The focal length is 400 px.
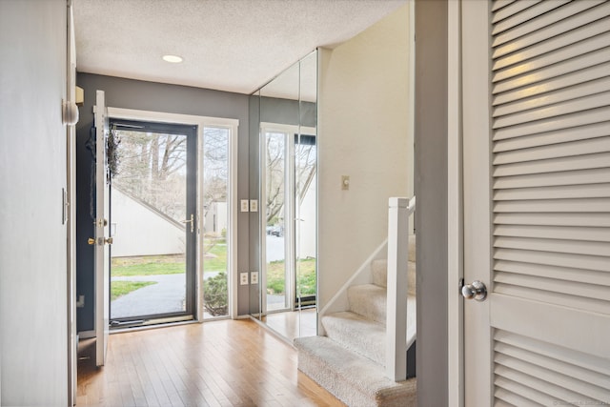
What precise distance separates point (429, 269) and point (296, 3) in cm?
173

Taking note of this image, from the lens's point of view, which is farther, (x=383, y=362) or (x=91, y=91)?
(x=91, y=91)

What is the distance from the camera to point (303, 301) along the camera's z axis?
10.8ft

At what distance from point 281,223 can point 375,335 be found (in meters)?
1.43

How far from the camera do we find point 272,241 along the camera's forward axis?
12.7 ft

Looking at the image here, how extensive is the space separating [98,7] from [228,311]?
9.85 ft

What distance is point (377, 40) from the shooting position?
11.4 ft

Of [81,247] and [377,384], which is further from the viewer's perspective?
[81,247]

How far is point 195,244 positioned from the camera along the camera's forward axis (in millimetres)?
4227

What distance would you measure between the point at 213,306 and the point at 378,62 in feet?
9.54

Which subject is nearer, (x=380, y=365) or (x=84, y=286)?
(x=380, y=365)

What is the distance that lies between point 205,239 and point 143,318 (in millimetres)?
983

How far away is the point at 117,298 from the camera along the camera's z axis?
396 centimetres

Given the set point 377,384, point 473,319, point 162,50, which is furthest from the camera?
point 162,50

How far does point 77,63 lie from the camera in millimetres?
3416

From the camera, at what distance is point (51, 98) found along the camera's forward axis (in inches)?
43.2

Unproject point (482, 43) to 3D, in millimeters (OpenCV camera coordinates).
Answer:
(633, -570, 1438)

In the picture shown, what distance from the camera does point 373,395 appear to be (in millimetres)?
2139

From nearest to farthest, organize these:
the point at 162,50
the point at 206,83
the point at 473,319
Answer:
1. the point at 473,319
2. the point at 162,50
3. the point at 206,83

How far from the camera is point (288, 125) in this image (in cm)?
356

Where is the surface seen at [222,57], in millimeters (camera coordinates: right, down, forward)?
(-676, -1196, 3311)

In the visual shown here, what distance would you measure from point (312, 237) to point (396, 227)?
1092mm

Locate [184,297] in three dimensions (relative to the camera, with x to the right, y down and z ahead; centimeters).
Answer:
(-126, 98, 421)
